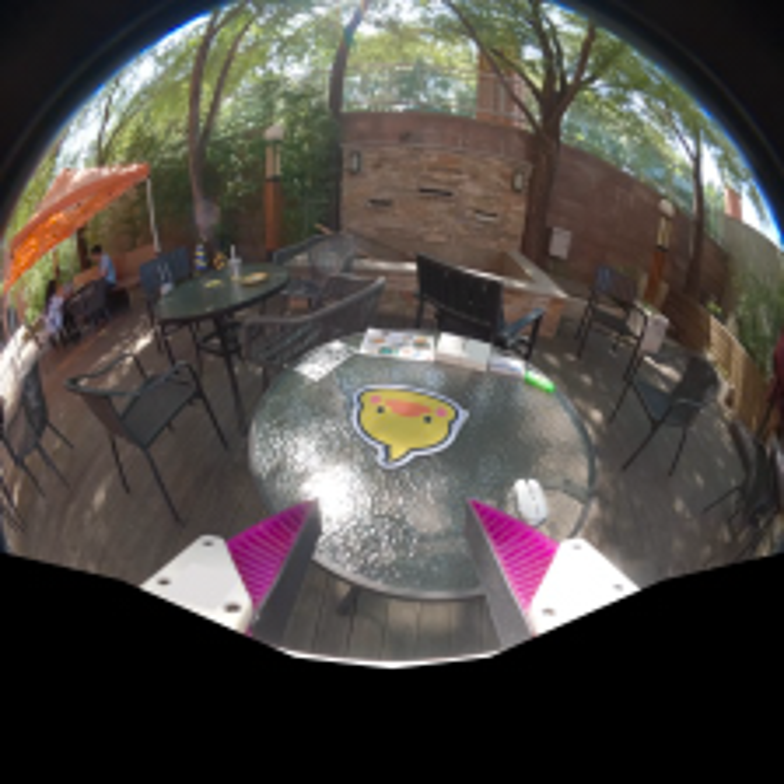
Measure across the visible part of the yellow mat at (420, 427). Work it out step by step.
True span ≈ 22.3 cm
Edges: (355, 427), (460, 427)
Apparent span = 460 - 355 = 105 px
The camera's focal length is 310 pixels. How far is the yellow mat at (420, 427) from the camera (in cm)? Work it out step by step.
Depth = focal length × true span / apparent span = 310 × 22.3 / 105 = 65.8 cm
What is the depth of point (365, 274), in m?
2.55
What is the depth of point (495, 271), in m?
3.83
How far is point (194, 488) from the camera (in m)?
1.22
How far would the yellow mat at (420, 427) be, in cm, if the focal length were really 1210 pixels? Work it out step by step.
Depth = focal length × true span / apparent span = 1210 × 22.3 / 105 = 257.0 cm
